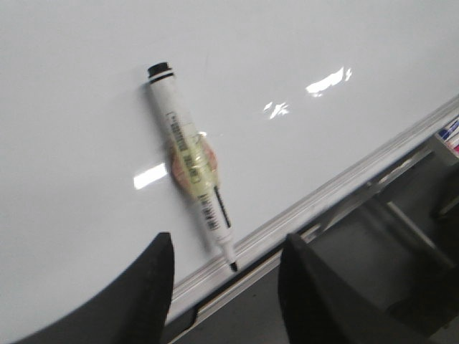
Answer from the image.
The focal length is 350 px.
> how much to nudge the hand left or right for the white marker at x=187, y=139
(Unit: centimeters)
2.4 to the left
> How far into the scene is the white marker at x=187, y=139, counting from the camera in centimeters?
21.8
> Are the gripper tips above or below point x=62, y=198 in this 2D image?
below
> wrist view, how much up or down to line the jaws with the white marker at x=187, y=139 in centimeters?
0.6 up
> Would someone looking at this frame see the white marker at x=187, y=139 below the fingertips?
no
